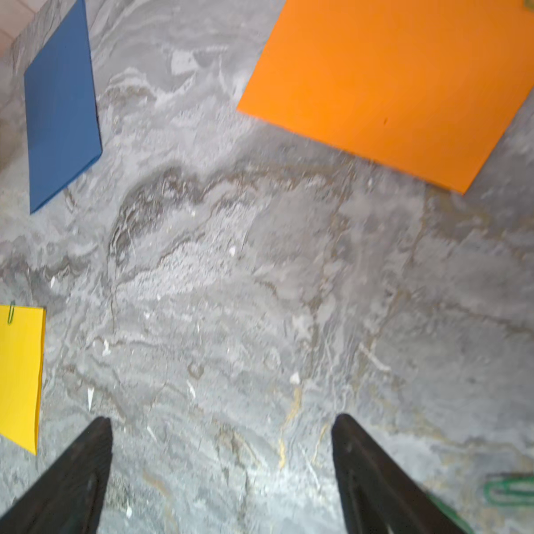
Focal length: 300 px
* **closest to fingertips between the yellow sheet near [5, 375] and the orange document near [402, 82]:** the orange document
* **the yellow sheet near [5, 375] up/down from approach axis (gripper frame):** down by 20.5 cm
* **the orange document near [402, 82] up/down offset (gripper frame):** up by 9.7 cm
